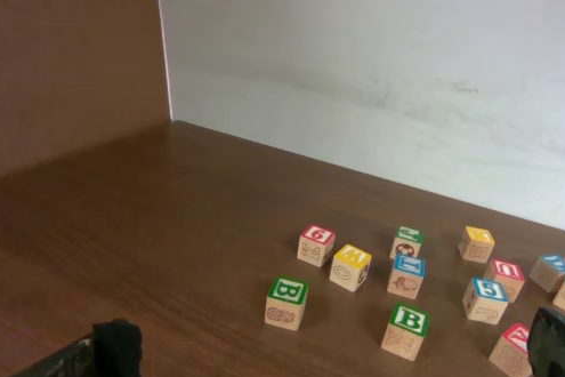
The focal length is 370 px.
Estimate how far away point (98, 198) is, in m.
0.46
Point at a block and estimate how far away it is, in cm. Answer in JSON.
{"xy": [405, 333], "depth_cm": 29.9}
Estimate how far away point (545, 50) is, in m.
0.48
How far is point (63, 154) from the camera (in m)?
0.55
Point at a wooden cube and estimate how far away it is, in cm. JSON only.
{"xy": [285, 296], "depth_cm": 31.0}
